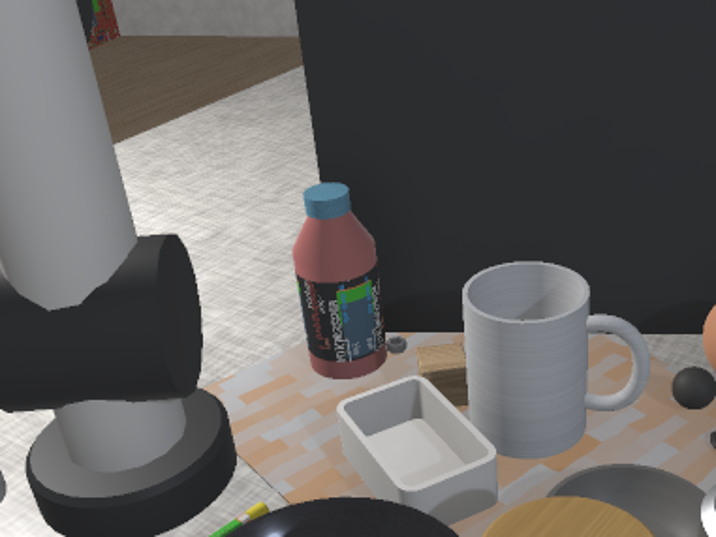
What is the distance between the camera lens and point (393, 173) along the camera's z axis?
628mm

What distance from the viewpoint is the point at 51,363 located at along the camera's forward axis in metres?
0.474

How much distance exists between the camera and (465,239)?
0.640m

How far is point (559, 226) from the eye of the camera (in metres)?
0.622

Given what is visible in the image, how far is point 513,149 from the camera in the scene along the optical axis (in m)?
0.603

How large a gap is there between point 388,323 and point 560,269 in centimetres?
17.6

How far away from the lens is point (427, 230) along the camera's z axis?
643 millimetres

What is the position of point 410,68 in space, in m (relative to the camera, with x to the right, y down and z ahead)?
(0.034, -0.127, 0.592)

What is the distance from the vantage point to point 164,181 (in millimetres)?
1028

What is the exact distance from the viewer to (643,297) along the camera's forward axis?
0.634m

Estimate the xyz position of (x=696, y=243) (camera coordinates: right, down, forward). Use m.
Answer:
(0.228, -0.017, 0.608)

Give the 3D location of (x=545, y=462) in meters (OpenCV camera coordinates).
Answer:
(0.113, 0.116, 0.536)

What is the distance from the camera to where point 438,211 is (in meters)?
0.634
